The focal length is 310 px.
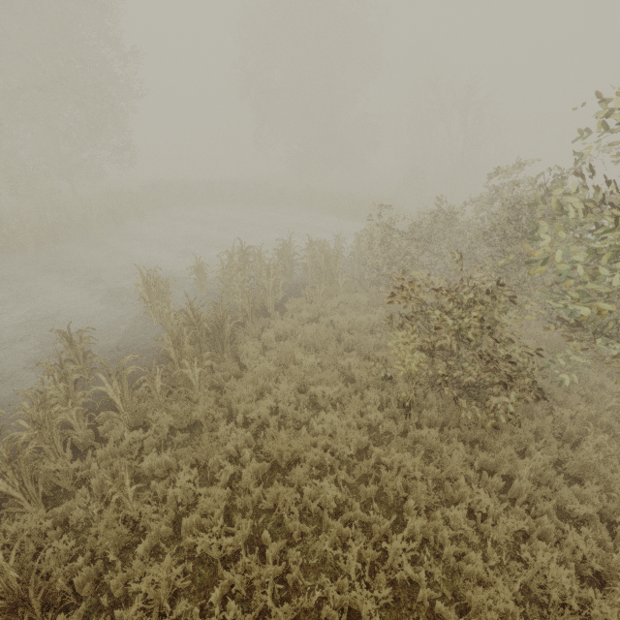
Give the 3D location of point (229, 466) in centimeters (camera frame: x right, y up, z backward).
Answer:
(-140, -271, -538)

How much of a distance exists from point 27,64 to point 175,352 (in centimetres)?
2216

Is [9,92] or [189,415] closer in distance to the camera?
[189,415]

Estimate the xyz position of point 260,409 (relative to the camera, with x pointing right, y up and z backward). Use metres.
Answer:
(-1.03, -2.04, -6.37)

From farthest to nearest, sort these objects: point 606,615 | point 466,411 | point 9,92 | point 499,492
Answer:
point 9,92 > point 466,411 > point 499,492 > point 606,615

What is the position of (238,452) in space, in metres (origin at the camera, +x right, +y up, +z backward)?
(-1.39, -2.79, -6.05)

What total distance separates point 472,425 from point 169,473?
5.95m

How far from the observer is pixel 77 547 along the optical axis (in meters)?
4.58

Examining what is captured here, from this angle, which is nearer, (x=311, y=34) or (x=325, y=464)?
(x=325, y=464)

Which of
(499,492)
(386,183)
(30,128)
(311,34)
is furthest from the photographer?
(386,183)

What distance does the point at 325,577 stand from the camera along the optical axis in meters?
4.11

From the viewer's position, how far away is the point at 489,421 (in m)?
5.80

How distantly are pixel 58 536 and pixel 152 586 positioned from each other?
6.43 feet

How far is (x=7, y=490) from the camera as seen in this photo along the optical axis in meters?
4.37

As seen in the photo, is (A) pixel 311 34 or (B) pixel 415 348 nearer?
(B) pixel 415 348

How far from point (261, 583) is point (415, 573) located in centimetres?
219

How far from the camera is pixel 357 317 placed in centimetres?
975

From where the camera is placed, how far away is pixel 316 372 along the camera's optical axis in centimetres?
744

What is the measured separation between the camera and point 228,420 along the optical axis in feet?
22.0

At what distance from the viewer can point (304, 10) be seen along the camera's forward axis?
28.0 metres

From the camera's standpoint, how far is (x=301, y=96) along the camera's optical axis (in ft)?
106

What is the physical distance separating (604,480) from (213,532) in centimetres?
673
